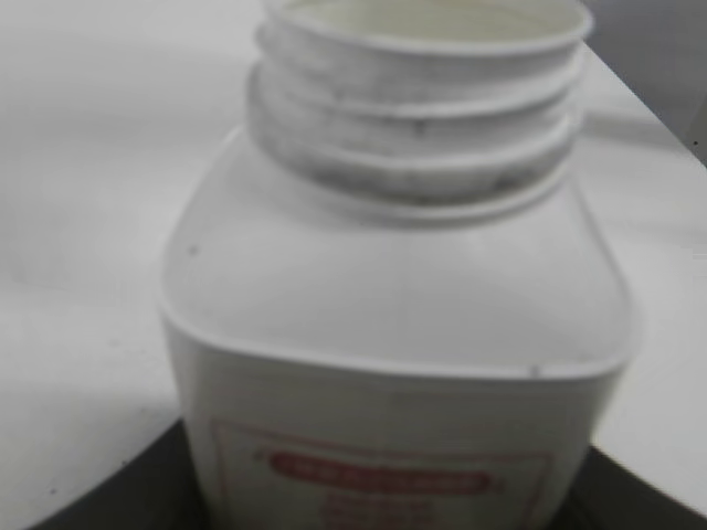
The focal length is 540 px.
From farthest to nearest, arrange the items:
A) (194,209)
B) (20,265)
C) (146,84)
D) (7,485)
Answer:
1. (146,84)
2. (194,209)
3. (20,265)
4. (7,485)

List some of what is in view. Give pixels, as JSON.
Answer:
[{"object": "bottle", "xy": [398, 319]}]

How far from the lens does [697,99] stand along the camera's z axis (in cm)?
64.9

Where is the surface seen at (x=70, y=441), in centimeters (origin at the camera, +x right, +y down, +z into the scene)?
(-6.8, 4.7, 13.2)

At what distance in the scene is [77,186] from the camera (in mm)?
214

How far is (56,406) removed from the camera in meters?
0.139

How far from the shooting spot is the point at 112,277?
0.177 meters

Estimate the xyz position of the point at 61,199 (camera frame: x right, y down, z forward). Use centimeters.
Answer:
(-11.0, -1.8, 20.6)

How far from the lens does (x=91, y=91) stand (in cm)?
27.9

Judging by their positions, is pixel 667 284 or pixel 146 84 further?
pixel 146 84

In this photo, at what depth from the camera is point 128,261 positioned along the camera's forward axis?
0.184 metres

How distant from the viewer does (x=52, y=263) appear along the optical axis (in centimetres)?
17.9

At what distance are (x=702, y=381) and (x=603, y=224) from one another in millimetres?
88

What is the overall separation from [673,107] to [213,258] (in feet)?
2.146

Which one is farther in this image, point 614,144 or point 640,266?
point 614,144

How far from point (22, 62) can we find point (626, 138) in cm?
34.7

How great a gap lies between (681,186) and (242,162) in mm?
229

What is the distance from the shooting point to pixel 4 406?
13.7cm
